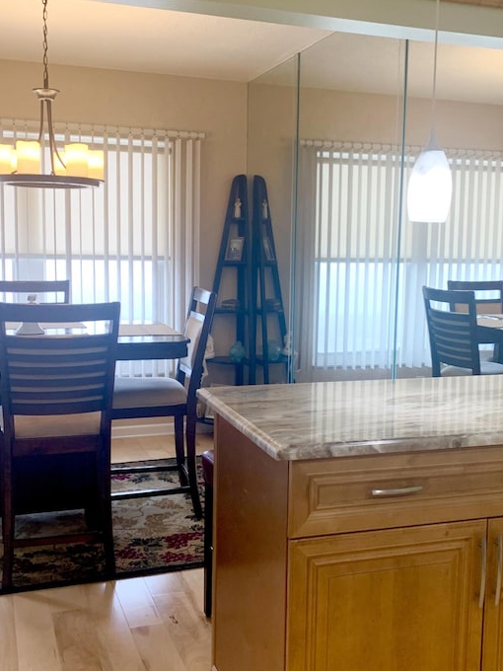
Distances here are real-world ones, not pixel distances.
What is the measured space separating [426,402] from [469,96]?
154 centimetres

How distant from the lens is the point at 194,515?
3.63 metres

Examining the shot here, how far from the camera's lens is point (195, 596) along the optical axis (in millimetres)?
2822

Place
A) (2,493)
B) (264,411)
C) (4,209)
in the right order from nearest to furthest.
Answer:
(264,411) < (2,493) < (4,209)

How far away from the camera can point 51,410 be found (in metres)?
2.90

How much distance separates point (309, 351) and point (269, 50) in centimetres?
175

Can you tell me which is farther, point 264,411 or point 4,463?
point 4,463

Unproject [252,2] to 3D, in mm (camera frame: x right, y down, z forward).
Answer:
(5, -972, 2164)

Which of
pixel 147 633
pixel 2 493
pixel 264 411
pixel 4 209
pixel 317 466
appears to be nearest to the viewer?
pixel 317 466

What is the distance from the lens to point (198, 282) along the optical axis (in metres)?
5.20

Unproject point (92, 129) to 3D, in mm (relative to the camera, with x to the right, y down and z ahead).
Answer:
(-1023, -1322, 4799)

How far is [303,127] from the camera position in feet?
14.0

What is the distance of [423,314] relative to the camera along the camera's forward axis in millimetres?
3388

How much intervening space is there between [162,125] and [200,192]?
51 cm

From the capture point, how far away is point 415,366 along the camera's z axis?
134 inches

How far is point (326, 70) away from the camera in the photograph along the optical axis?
13.0 ft

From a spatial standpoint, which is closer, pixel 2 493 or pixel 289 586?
pixel 289 586

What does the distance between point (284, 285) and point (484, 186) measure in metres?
1.91

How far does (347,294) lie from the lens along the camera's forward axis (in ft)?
12.7

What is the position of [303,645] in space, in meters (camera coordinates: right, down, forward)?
(0.12, 0.71, 1.71)

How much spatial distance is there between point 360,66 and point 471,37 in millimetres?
1266

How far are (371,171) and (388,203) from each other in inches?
8.3

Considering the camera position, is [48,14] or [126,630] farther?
[48,14]
